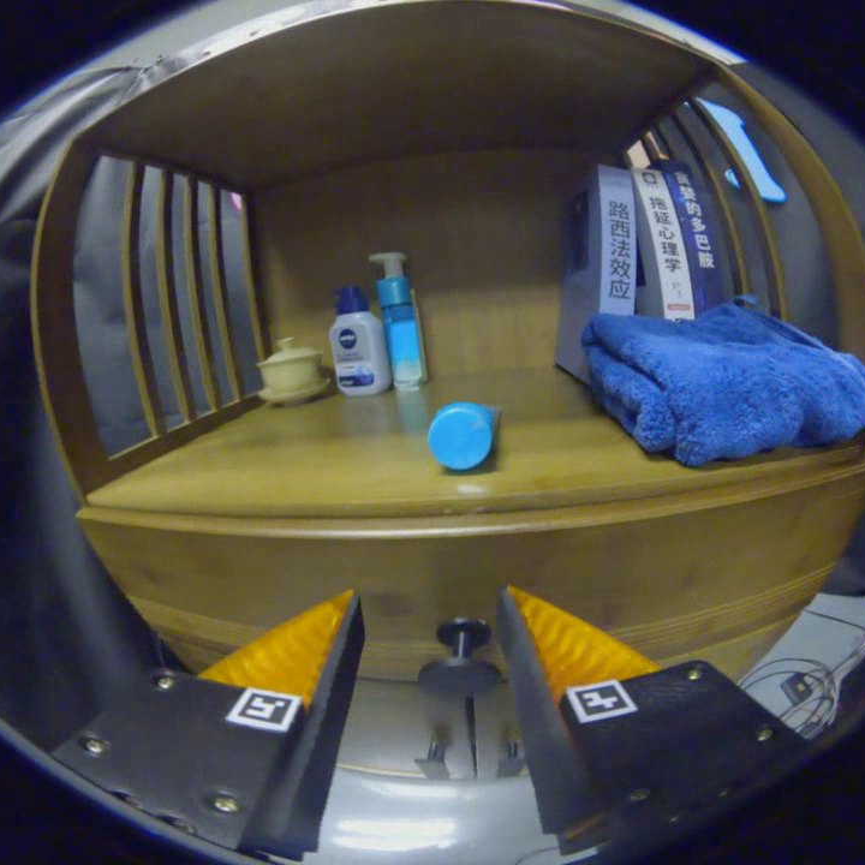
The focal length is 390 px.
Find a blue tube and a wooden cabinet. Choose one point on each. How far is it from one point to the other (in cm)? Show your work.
Blue tube: at (464, 434), depth: about 18.7 cm
Wooden cabinet: at (167, 565), depth: about 19.4 cm
Gap in the image plane: about 20.0 cm
Depth gap = 19.4 - 18.7 = 0.7 cm
Total distance = sqrt(gap in the image plane^2 + depth gap^2) = sqrt(20.0^2 + 0.7^2) = 20.0 cm
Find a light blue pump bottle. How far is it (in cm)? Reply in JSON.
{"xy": [400, 322], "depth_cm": 41.4}
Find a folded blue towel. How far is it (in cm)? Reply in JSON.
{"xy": [726, 379], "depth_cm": 14.1}
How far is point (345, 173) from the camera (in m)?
0.41
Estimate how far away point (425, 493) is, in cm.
17.8
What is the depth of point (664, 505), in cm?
15.0
